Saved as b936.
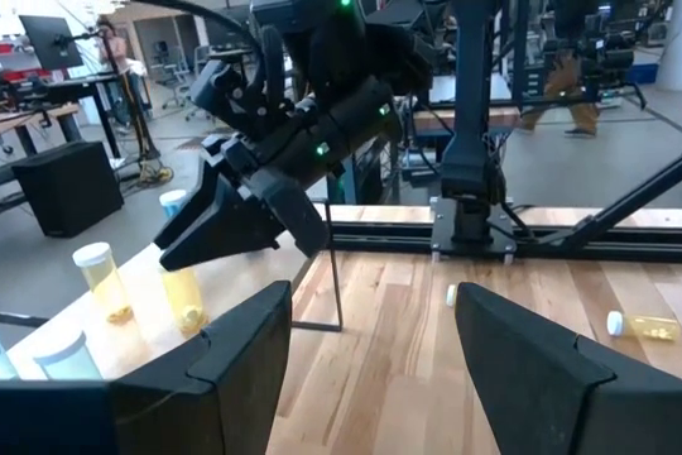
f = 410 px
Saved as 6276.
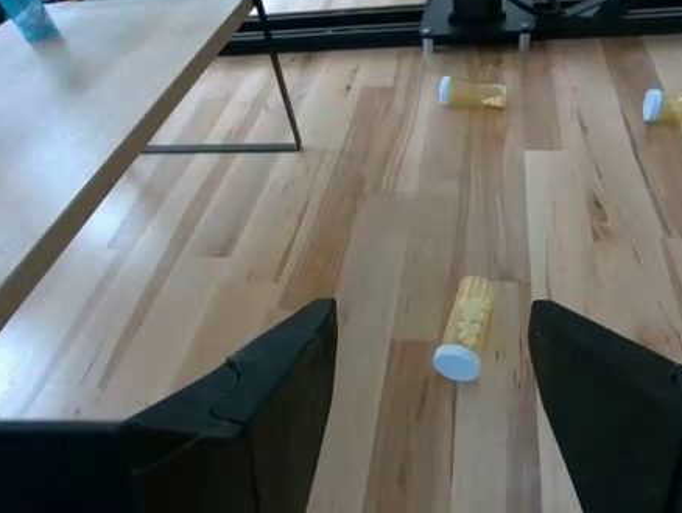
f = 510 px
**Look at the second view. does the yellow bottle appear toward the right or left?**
right

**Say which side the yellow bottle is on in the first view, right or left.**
left

